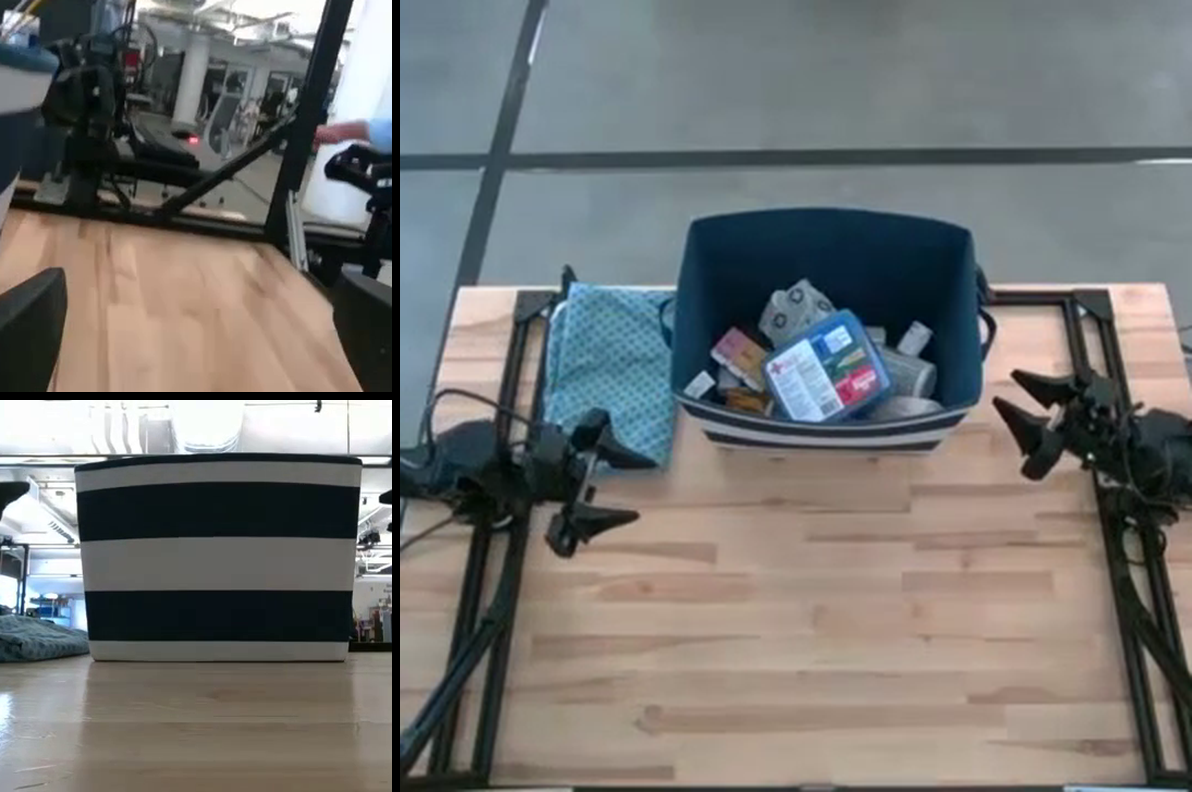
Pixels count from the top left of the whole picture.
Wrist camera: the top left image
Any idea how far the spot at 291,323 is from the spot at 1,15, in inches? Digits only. 41.7
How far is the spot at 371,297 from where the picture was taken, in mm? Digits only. 91
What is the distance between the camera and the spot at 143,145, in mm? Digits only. 1104
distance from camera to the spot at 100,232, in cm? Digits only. 67.3
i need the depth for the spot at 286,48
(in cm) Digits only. 413.7
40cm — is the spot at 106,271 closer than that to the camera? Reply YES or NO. NO
